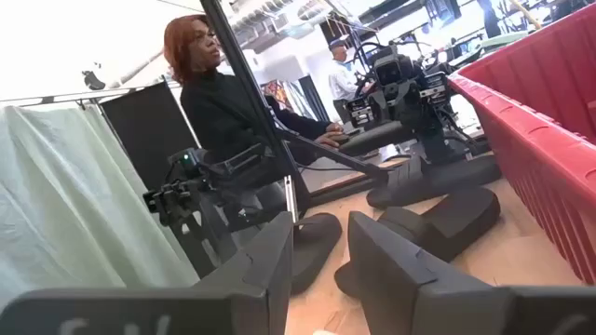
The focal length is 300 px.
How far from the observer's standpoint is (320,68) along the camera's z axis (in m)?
5.30

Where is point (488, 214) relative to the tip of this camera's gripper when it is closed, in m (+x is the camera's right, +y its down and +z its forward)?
(0.257, 0.043, 0.302)

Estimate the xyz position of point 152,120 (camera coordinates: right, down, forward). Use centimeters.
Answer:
(-107.4, -37.1, 226.1)

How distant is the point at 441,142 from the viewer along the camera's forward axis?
66.1 cm

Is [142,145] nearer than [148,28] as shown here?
Yes

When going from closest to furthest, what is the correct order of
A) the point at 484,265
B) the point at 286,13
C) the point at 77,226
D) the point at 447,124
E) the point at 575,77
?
the point at 484,265
the point at 575,77
the point at 447,124
the point at 77,226
the point at 286,13

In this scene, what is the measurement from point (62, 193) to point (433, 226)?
208.4 centimetres

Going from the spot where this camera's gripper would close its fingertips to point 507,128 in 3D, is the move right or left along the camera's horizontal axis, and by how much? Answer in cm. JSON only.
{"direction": "right", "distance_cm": 12.9}

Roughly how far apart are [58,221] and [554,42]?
87.40 inches

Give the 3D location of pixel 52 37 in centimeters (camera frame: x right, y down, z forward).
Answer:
(-281.6, -153.8, 346.4)

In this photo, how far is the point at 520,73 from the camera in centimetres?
48.0

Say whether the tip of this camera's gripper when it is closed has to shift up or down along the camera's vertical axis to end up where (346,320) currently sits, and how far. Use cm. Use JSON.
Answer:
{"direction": "down", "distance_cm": 17.2}

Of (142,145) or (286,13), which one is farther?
(286,13)

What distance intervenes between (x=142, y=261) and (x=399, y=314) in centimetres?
232.8

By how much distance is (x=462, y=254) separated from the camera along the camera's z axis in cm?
39.2

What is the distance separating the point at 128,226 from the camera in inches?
80.54

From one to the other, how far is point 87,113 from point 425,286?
2.51m

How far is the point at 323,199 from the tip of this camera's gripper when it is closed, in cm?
71.1

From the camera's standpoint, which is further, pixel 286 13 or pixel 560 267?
pixel 286 13

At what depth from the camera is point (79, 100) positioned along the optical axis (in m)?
2.06

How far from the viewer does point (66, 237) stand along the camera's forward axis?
67.97 inches

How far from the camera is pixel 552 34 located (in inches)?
17.84

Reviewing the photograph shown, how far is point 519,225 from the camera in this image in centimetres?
39.5

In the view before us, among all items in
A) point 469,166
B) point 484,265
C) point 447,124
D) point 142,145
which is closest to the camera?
point 484,265

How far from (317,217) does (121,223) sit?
1.87 meters

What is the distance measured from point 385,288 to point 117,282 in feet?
7.28

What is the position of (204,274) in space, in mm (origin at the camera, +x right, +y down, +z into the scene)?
(-724, 839, 2407)
